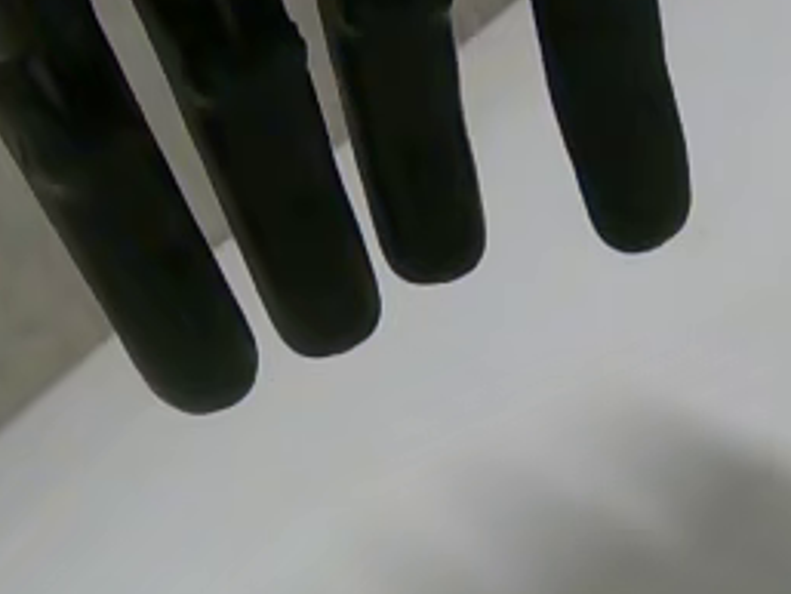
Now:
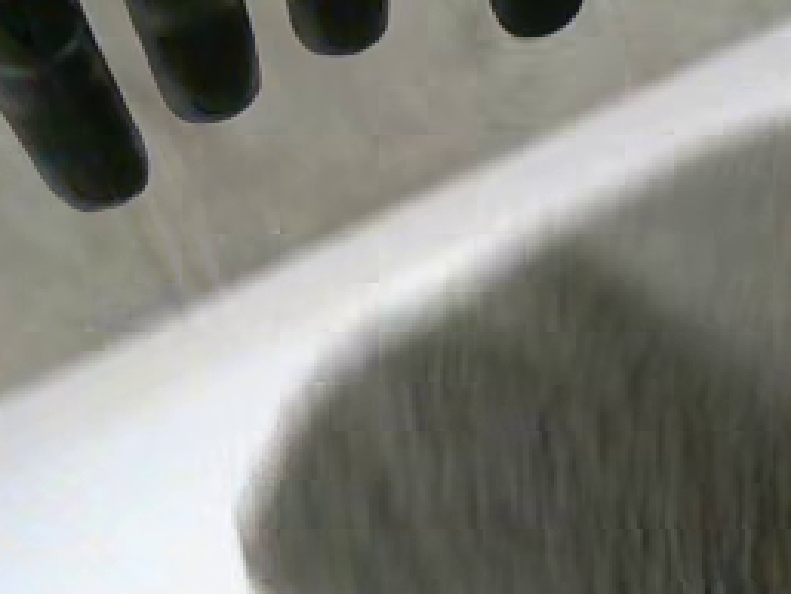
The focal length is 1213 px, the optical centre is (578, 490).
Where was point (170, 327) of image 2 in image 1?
[466, 55]
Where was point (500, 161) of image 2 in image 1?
out of view
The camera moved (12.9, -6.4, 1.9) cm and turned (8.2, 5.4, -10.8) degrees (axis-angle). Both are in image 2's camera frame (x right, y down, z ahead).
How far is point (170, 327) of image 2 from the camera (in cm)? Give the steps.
In image 1: (466, 55)
Lens distortion: small
Without the rotation = (466, 55) rotated by (-8.2, -5.4, 10.8) degrees = (422, 215)
Disparity in x = 422 - 170 = 252 px
Pixels from centre = 422 - 578 = -156 px
Depth = (focal length * move right - pixels from centre * move ahead) / disparity = (1213 * 12.9 - (-156) * 1.9) / 252 = (15647.7 - (-296.4)) / 252 = 15944.1 / 252 = 63.3 cm
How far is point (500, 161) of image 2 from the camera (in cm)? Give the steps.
In image 1: out of view, so can't triangulate
Estimated depth: about 70.8 cm
